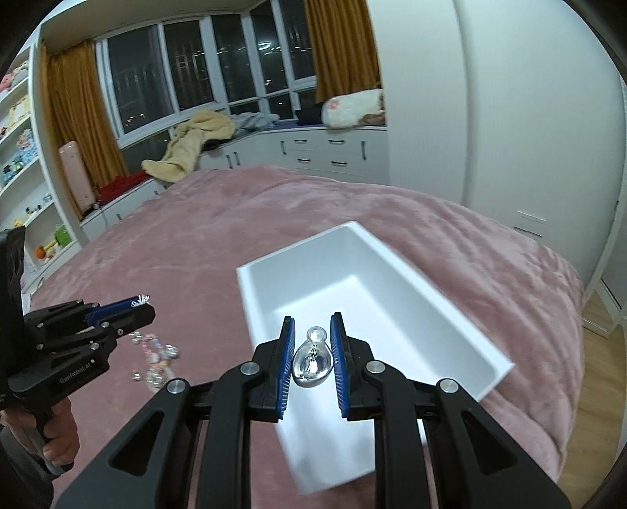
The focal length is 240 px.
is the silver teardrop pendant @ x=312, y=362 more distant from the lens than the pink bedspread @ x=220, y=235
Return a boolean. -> False
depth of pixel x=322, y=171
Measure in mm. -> 1802 mm.
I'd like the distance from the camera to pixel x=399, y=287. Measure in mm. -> 261 mm.
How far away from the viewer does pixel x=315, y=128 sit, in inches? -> 62.8 in.
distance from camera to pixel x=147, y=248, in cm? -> 55.7 cm.
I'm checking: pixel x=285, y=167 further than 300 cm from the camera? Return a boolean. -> False
